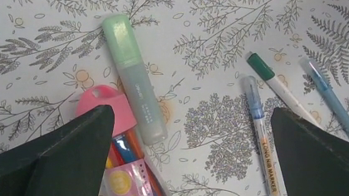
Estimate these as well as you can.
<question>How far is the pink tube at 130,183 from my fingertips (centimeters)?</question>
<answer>13.0 cm</answer>
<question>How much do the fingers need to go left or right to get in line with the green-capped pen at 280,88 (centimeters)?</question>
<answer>right: 9.0 cm</answer>
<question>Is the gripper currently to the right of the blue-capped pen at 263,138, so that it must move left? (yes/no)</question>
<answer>no</answer>
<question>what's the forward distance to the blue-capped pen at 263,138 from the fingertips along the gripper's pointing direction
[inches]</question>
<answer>3.1 in</answer>
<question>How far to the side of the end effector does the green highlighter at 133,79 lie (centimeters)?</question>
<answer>left: 5.2 cm</answer>
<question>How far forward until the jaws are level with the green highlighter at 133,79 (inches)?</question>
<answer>3.7 in</answer>
